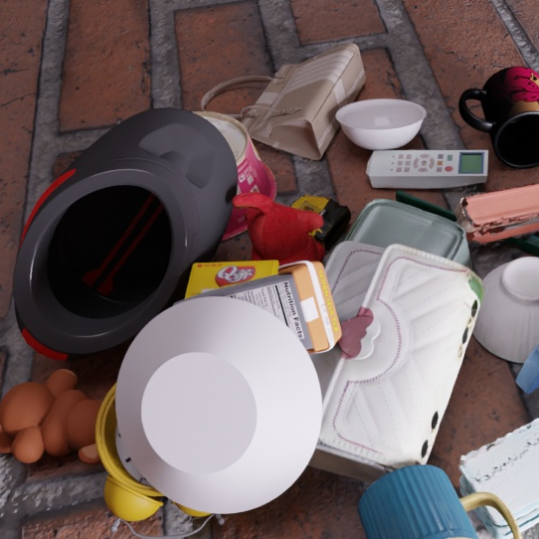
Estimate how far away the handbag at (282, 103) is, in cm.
119.0
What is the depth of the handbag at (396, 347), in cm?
79.9
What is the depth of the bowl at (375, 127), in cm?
112.3
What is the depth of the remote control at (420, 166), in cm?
107.9
